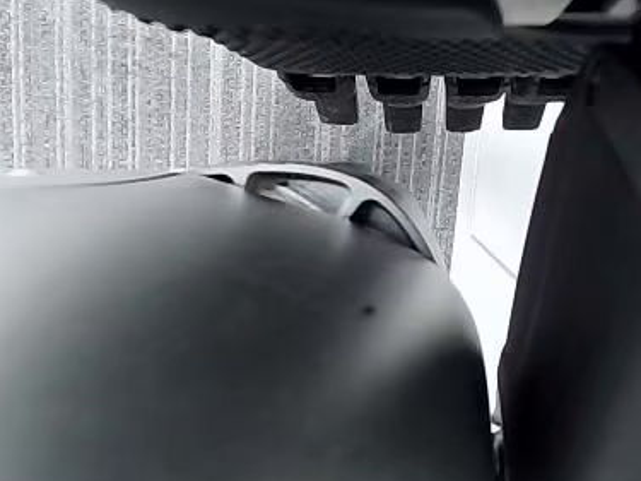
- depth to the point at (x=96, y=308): 7.8 centimeters.
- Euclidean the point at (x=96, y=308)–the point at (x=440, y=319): 5.1 centimeters.
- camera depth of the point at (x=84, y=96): 61.0 centimeters.
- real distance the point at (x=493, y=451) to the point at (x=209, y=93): 57.6 centimeters.
